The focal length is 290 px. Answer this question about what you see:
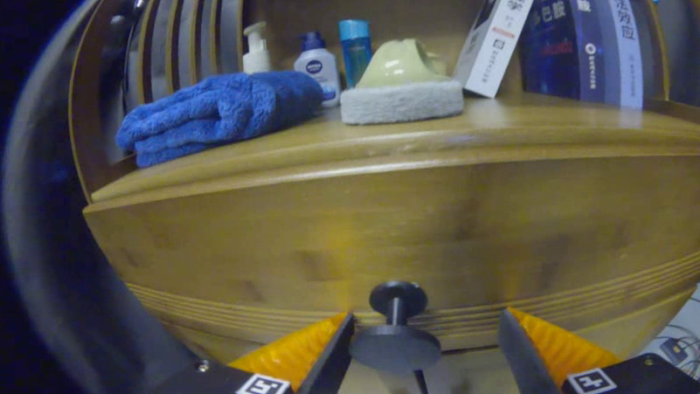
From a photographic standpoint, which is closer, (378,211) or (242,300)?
(378,211)

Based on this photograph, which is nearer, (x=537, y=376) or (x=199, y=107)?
(x=537, y=376)

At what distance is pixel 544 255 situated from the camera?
0.109 metres

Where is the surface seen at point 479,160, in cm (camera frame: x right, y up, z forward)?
(4.8, 1.6, 9.9)

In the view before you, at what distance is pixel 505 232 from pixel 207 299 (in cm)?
18.9

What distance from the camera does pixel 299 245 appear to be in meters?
0.130

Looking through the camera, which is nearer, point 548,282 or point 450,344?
point 548,282

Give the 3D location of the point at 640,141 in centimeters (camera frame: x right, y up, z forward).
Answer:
(13.5, 3.5, 8.2)

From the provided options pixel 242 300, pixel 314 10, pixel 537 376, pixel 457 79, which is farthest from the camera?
pixel 314 10

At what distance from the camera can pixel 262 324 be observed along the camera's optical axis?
0.539ft

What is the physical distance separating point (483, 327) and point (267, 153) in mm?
150

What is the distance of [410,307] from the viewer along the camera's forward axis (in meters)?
0.129

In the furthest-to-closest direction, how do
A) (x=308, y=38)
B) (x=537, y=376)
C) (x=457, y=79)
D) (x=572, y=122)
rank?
(x=308, y=38) > (x=457, y=79) > (x=572, y=122) > (x=537, y=376)

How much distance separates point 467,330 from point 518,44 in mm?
459

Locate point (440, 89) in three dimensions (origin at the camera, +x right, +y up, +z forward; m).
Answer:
(0.043, 0.065, 0.134)

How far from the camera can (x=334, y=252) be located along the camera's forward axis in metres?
0.128

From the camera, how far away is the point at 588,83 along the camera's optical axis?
0.197m

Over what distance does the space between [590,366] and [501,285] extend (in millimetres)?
68

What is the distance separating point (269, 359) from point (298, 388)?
2.4 centimetres

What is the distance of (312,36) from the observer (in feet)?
1.138

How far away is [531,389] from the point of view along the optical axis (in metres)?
0.065

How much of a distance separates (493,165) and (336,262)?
0.276 ft

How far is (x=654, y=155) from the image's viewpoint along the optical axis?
0.076 metres
